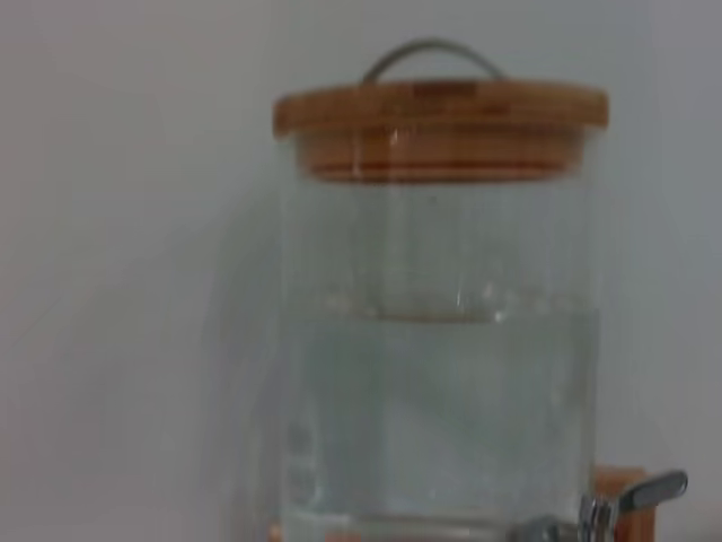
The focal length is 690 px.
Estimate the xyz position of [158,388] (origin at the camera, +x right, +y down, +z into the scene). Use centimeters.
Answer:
(-11.8, 6.9, 41.9)

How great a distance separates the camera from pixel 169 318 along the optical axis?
0.42 meters

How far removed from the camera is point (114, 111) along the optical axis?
1.352ft

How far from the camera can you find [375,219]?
0.981 ft

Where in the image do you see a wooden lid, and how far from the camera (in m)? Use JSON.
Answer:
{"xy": [441, 119], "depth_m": 0.249}

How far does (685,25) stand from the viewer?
1.505 feet

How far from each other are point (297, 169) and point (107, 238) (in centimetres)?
16.0

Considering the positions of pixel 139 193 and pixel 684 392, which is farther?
pixel 684 392

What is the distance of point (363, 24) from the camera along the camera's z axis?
0.42 meters

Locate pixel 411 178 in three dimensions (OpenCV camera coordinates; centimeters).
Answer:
(2.2, -3.7, 26.5)

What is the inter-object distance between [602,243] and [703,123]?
0.11 meters

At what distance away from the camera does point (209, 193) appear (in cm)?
41.8

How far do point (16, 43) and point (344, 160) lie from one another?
0.25 metres

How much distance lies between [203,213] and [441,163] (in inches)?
7.98

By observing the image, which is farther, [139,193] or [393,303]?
[139,193]

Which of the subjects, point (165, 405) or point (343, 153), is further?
point (165, 405)

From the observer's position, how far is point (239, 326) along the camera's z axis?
42.3cm

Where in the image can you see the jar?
(441, 372)

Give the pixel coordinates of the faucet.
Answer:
[626, 501]

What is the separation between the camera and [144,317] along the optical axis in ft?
1.37
